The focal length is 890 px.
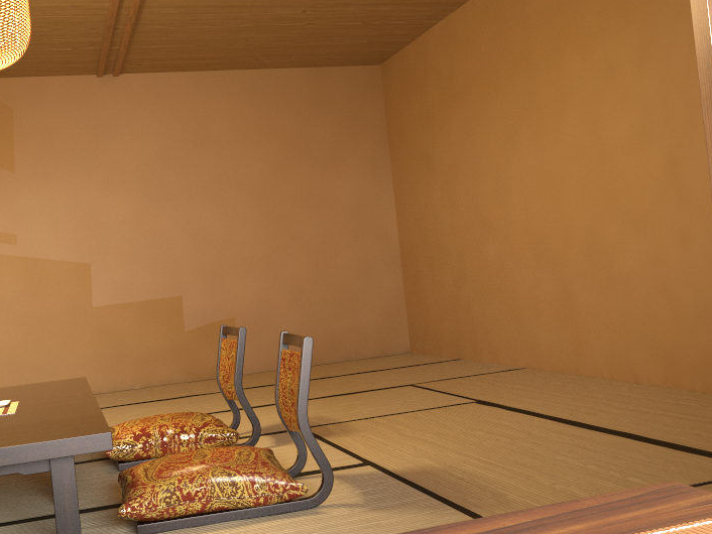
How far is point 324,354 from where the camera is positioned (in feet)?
24.5

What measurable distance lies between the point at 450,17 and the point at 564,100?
1.58 m

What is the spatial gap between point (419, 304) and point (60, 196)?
9.87 feet

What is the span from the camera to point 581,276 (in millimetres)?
5187

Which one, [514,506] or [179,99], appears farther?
[179,99]

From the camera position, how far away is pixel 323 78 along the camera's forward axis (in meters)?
7.57

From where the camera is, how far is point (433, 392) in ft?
17.0

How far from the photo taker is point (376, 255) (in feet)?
25.1

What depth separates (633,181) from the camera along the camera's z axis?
466 centimetres

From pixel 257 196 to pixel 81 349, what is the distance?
186cm

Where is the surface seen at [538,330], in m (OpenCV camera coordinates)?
(1.14, 0.40, 5.70)

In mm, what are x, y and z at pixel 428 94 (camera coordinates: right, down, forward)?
(551, -1327, 6891)

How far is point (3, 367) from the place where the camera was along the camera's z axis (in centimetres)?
665

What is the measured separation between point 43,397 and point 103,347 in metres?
3.38

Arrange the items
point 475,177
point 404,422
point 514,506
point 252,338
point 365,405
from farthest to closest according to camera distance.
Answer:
point 252,338, point 475,177, point 365,405, point 404,422, point 514,506

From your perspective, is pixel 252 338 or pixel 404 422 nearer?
pixel 404 422

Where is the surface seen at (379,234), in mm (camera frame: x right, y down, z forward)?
(201, -281, 7683)

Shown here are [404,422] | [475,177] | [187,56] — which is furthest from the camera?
[187,56]

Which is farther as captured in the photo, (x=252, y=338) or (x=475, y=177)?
(x=252, y=338)

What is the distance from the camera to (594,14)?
483cm

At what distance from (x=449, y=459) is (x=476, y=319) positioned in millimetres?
3179

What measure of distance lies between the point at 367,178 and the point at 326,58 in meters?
1.07

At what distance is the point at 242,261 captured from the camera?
7.28 meters
